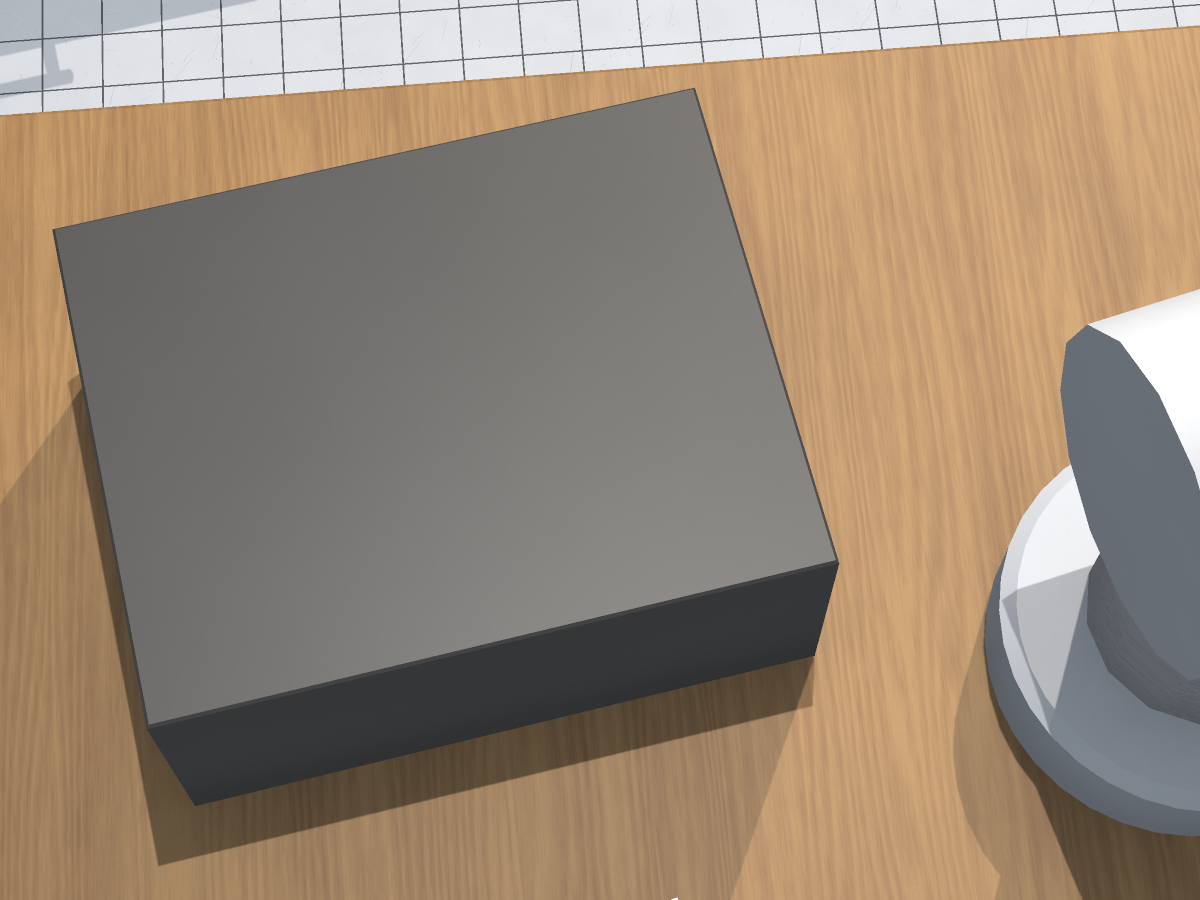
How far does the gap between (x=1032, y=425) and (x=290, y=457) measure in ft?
0.73

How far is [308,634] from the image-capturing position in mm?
615

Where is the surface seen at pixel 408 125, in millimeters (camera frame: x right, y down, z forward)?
(-58, -99, 759)

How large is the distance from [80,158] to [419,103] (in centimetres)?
10.4

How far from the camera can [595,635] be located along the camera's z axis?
628mm

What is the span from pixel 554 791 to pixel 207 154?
8.80 inches

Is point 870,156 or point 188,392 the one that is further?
point 870,156

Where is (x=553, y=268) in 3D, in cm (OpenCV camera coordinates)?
(-1.2, -4.7, 65.3)

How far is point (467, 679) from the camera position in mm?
635

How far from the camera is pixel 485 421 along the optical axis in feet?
2.09

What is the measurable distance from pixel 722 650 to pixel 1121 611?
106 millimetres

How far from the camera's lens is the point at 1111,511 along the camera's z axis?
570 millimetres

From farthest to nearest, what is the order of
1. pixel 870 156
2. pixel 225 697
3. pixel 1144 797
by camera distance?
pixel 870 156 > pixel 1144 797 > pixel 225 697

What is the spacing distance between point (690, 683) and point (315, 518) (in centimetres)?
12.4

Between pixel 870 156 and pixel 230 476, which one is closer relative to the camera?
pixel 230 476

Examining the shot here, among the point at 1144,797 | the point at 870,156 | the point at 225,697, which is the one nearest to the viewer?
the point at 225,697

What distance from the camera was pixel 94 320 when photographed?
2.124ft

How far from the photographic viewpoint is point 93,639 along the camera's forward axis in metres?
0.70

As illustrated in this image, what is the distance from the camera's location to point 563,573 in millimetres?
621

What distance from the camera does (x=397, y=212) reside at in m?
0.66

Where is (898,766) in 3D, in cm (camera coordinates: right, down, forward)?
(8.2, 8.7, 68.4)

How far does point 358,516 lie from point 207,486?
0.04 metres

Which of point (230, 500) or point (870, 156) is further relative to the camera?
point (870, 156)
